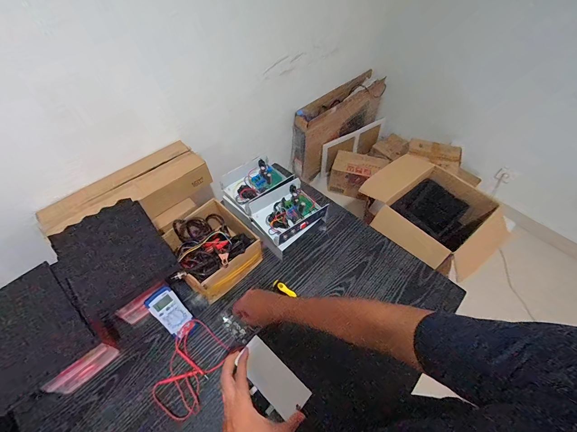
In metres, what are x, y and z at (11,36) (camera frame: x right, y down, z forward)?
(-0.934, -0.604, 0.923)

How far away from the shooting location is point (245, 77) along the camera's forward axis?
1.463 metres

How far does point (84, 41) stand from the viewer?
1.096m

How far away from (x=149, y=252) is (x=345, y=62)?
1573 mm

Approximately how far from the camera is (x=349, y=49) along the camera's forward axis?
62.34 inches

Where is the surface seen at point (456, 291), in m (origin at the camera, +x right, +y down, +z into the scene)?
(0.479, 0.215, 0.781)

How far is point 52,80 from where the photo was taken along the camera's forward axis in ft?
3.388

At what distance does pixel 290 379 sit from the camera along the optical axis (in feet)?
1.601

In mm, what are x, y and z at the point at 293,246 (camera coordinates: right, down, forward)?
(15, 97, 859)

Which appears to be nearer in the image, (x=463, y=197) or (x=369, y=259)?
(x=369, y=259)

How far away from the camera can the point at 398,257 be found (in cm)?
83.4

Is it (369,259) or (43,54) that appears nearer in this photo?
(369,259)

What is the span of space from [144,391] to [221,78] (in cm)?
137.1

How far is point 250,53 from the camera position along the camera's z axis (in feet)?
4.532

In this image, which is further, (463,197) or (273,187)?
(463,197)

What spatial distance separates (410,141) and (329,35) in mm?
791

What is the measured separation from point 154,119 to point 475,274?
2085mm

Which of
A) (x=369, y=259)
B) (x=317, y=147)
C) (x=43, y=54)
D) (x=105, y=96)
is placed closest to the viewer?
(x=369, y=259)

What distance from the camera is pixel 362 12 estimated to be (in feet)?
4.512

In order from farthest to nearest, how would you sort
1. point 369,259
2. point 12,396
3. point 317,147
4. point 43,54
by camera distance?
point 317,147 > point 43,54 > point 369,259 > point 12,396

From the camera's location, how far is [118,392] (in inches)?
24.86

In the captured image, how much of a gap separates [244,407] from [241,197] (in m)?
0.572

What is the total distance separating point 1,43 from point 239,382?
1297mm
